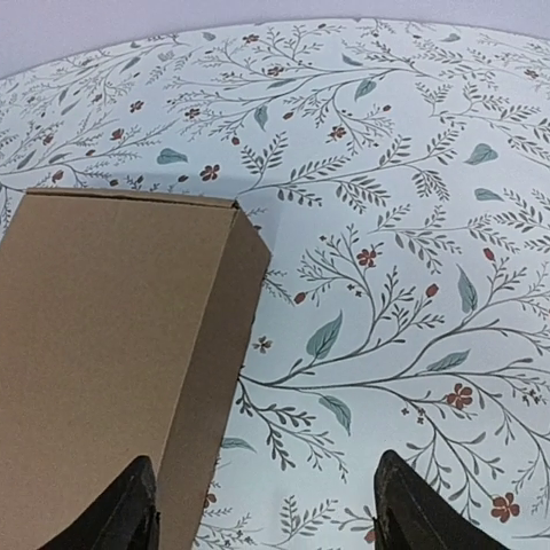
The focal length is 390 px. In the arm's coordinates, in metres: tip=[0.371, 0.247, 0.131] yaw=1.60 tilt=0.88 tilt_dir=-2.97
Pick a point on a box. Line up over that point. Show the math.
Box: pixel (101, 352)
Spot straight below the gripper: (303, 457)
Error right in the image ≈ -0.097 m
Error up in the image ≈ 0.054 m
Image right, in the arm's axes = (cos(yaw), sin(yaw)) = (cos(1.60), sin(1.60)) = (-0.029, 1.000)
Image up, in the arm's axes = (-sin(yaw), cos(yaw)) = (-1.000, -0.029)
Move = error right × image right + error up × image up = -0.097 × (-0.029, 1.000) + 0.054 × (-1.000, -0.029) = (-0.051, -0.099) m
Goal = tip + move = (0.371, 0.247) + (-0.051, -0.099) = (0.320, 0.148) m
Distance to move = √((-0.051)² + (-0.099)²) = 0.111 m
Lined up before the move (within 0.02 m)? 0.111 ≥ 0.02, so no
